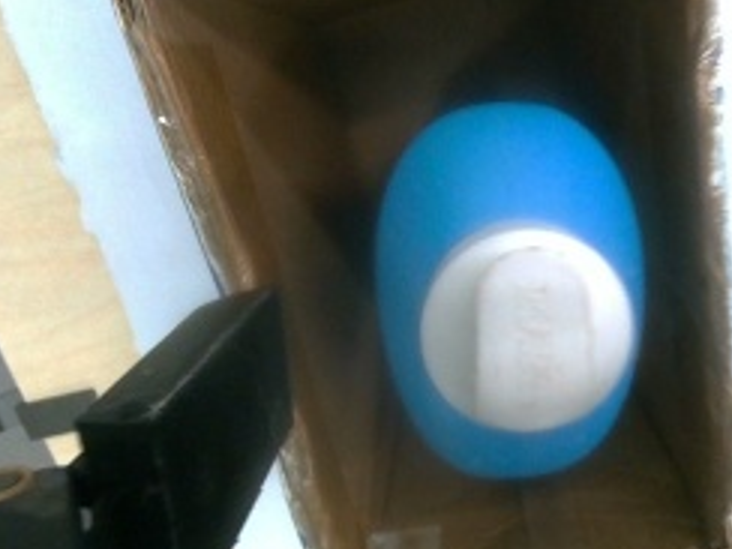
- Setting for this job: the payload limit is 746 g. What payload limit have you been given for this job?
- 746 g
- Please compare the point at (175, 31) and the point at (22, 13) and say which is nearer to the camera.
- The point at (175, 31).
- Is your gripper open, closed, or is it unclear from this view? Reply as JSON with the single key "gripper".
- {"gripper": "unclear"}
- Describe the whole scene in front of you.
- I'm looking down into an open brown cardboard box holding a rounded blue object with a round white cap-like part. A black part, probably of my gripper, reaches in from the lower left. Outside the box on the left are a pale bluish surface and a light wood-like one.
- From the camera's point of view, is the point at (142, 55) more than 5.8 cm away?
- Yes.
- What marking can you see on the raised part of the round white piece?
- It has faint markings that look like lettering, too blurred to read.
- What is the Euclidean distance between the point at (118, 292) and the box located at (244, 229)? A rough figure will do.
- 21 cm.
